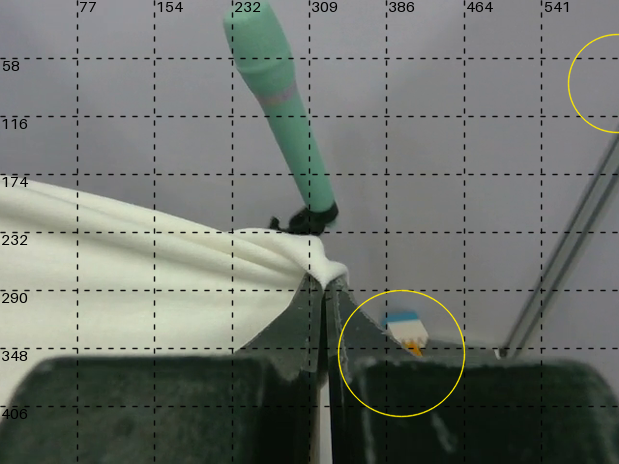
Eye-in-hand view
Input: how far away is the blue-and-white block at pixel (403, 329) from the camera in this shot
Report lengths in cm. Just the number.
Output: 71.5
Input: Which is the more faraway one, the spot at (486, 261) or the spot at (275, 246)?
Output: spot at (486, 261)
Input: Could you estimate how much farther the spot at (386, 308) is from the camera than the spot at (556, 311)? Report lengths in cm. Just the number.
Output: 11.2
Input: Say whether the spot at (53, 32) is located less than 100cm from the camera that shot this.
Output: yes
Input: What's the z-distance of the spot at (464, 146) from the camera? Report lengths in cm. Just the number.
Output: 58.2
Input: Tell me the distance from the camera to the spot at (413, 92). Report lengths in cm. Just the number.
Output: 55.3
